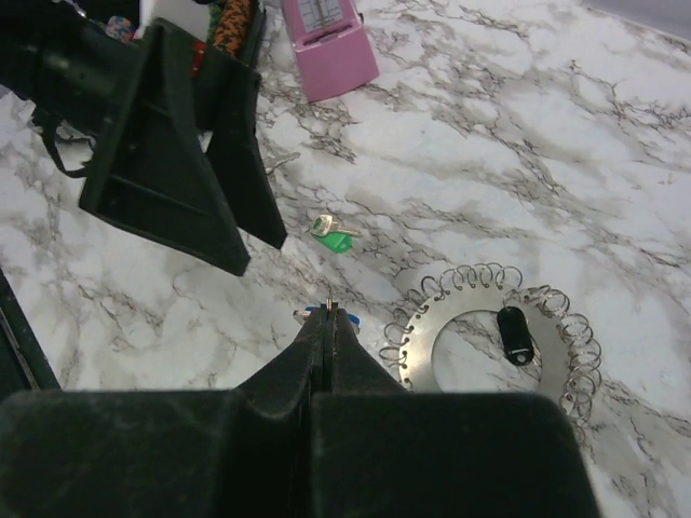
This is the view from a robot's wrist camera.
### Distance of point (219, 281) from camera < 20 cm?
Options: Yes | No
No

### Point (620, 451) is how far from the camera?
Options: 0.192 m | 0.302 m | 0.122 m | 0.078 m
0.302 m

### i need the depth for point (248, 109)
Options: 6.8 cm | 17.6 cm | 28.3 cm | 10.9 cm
28.3 cm

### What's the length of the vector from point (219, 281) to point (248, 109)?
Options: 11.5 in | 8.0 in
8.0 in

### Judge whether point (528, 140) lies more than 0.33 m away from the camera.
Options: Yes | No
Yes

